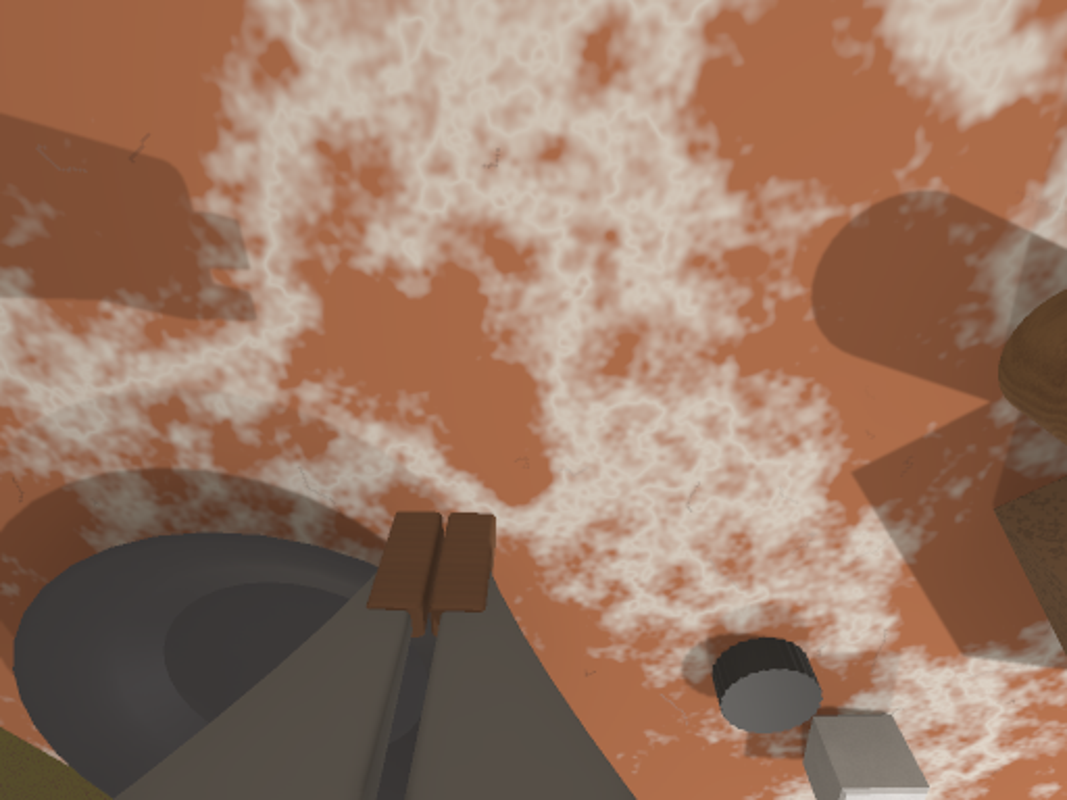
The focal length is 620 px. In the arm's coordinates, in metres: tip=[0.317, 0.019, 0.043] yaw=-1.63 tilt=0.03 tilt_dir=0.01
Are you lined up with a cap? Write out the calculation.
Cap: pixel (765, 686)
Going straight down, the gripper lands at: (480, 372)
Gap right in the image ≈ 0.090 m
Gap up in the image ≈ -0.104 m
Image right, in the arm's axes = (cos(yaw), sin(yaw)) = (cos(-1.63), sin(-1.63)) = (-0.059, -0.998)
Image up, in the arm's axes = (-sin(yaw), cos(yaw)) = (0.998, -0.059)
Move = gap right · image right + gap up · image up = 0.090 · (-0.059, -0.998) + (-0.104) · (0.998, -0.059) = (-0.109, -0.084) m
New position = tip + move = (0.317, 0.019) + (-0.109, -0.084) = (0.208, -0.065) m
Length of the move = √((-0.109)² + (-0.084)²) = 0.138 m
Lined up (within 0.02 m)? 0.138 ≥ 0.02, so no
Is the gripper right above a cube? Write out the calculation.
Cube: pixel (861, 759)
Going straight down, the gripper lands at: (480, 372)
Gap right in the image ≈ 0.127 m
Gap up in the image ≈ -0.134 m
Image right, in the arm's axes = (cos(yaw), sin(yaw)) = (cos(-1.63), sin(-1.63)) = (-0.059, -0.998)
Image up, in the arm's axes = (-sin(yaw), cos(yaw)) = (0.998, -0.059)
Move = gap right · image right + gap up · image up = 0.127 · (-0.059, -0.998) + (-0.134) · (0.998, -0.059) = (-0.141, -0.119) m
New position = tip + move = (0.317, 0.019) + (-0.141, -0.119) = (0.176, -0.100) m
Length of the move = √((-0.141)² + (-0.119)²) = 0.185 m
Lined up (within 0.02 m)? 0.185 ≥ 0.02, so no
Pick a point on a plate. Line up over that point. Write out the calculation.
Plate: pixel (184, 646)
Going straight down, the gripper lands at: (480, 372)
Gap right in the image ≈ -0.102 m
Gap up in the image ≈ -0.103 m
Image right, in the arm's axes = (cos(yaw), sin(yaw)) = (cos(-1.63), sin(-1.63)) = (-0.059, -0.998)
Image up, in the arm's axes = (-sin(yaw), cos(yaw)) = (0.998, -0.059)
Move = gap right · image right + gap up · image up = -0.102 · (-0.059, -0.998) + (-0.103) · (0.998, -0.059) = (-0.097, 0.108) m
New position = tip + move = (0.317, 0.019) + (-0.097, 0.108) = (0.220, 0.127) m
Length of the move = √((-0.097)² + 0.108²) = 0.145 m
Already lined up (within 0.02 m)? 0.145 ≥ 0.02, so no
